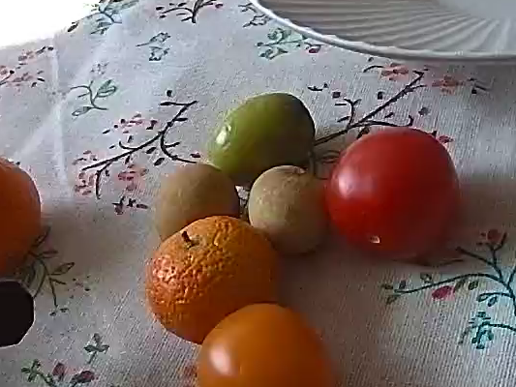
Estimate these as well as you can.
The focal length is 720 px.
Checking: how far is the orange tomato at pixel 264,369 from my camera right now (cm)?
Around 16.3 centimetres
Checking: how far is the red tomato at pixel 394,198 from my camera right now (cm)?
Around 18.7 centimetres
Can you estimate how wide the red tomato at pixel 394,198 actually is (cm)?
Around 3.6 centimetres
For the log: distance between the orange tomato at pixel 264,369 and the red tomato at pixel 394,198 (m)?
Around 0.057 metres
